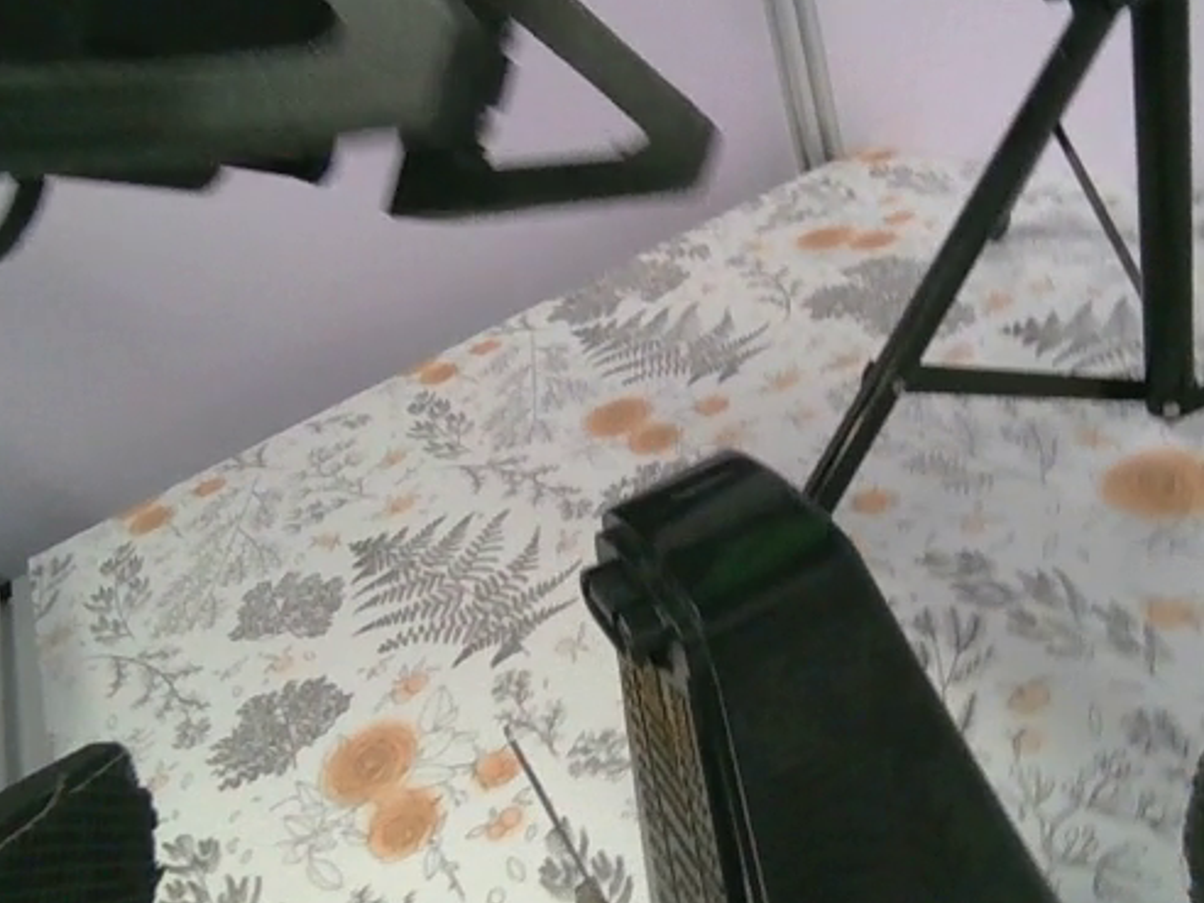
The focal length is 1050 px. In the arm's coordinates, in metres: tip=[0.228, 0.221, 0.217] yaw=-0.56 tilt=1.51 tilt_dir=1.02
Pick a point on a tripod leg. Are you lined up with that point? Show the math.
Tripod leg: pixel (984, 206)
Spot straight below the gripper: below the picture
Gap right in the picture ≈ 0.091 m
Gap up in the picture ≈ 0.275 m
Picture right, in the arm's axes = (cos(yaw), sin(yaw)) = (cos(-0.56), sin(-0.56)) = (0.847, -0.531)
Picture up, in the arm's axes = (-sin(yaw), cos(yaw)) = (0.531, 0.847)
Move = gap right × picture right + gap up × picture up = 0.091 × (0.847, -0.531) + 0.275 × (0.531, 0.847) = (0.223, 0.185) m
New position = tip + move = (0.228, 0.221) + (0.223, 0.185) = (0.451, 0.406) m
Distance to move = √(0.223² + 0.185²) = 0.290 m
Lined up (within 0.02 m)? 0.290 ≥ 0.02, so no
